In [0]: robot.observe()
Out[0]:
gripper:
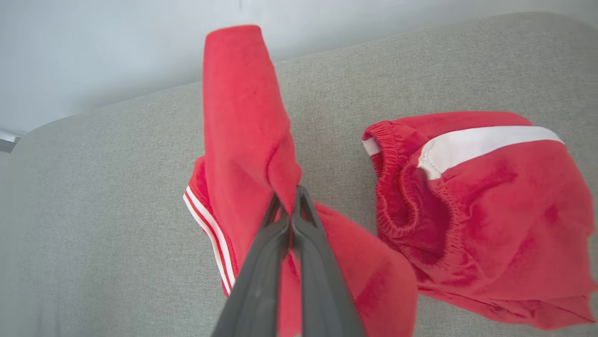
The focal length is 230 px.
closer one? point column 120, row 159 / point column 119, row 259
point column 119, row 259
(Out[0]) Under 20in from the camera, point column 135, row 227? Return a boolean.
True
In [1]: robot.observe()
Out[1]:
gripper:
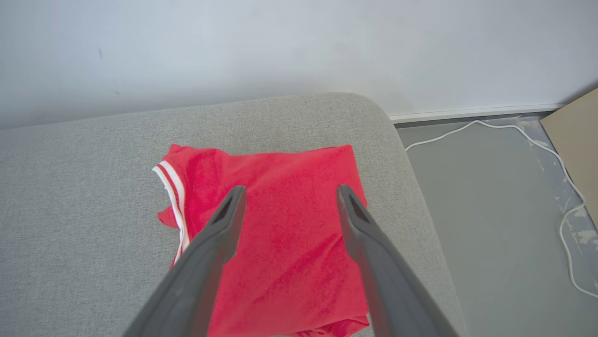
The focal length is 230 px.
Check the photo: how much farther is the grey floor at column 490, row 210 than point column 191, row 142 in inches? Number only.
12.9
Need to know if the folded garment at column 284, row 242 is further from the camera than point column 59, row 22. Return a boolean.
False
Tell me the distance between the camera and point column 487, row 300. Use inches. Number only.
21.5
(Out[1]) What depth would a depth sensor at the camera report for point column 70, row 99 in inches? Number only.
16.1
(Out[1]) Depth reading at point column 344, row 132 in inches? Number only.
13.6
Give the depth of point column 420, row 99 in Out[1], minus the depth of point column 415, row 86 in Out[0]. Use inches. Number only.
12.1
